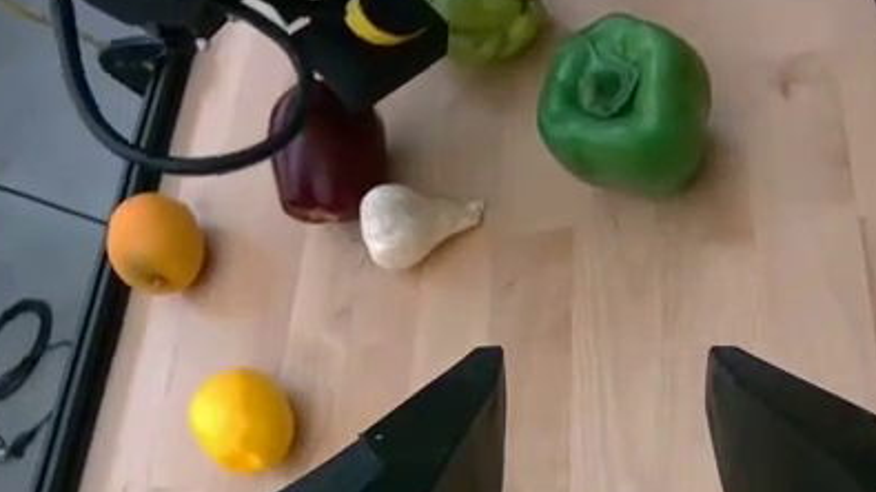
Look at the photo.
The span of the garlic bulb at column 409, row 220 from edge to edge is 3.7cm.
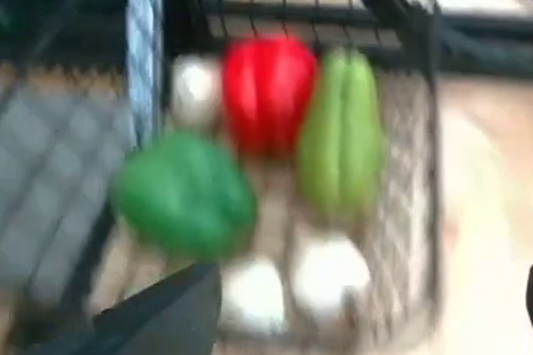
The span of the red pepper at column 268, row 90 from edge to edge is 6.0cm.
